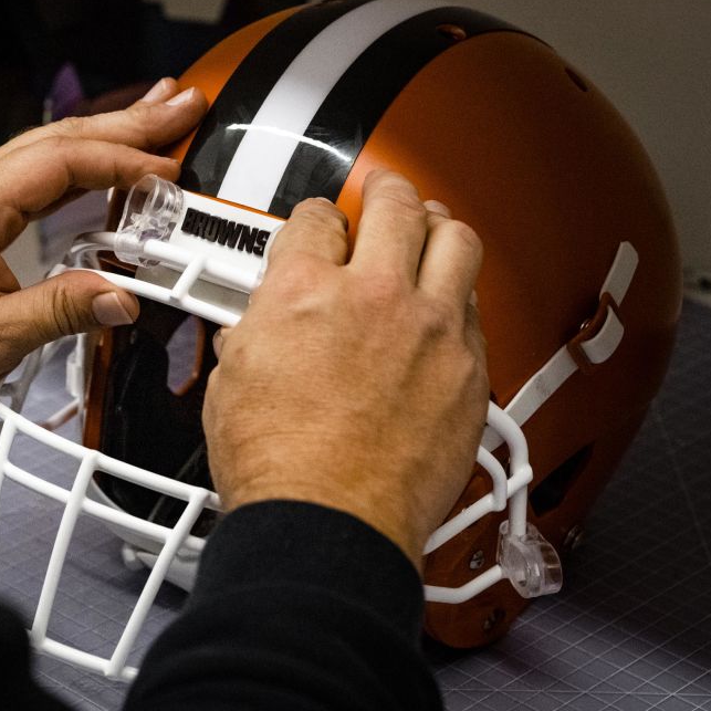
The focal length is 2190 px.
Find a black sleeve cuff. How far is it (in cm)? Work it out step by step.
Position in the image: (312, 561)
Edges: (210, 539), (422, 586)
Size in pixels = √((422 - 210)² + (586 - 539)²) = 217 px
True size ≈ 7.6 cm
Depth = focal length × true size / size in pixels = 2190 × 7.6 / 217 = 76.7 cm
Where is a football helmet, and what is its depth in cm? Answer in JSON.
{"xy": [327, 143], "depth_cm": 99.3}
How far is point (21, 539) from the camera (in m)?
1.122
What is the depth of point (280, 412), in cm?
80.7
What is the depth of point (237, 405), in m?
0.823
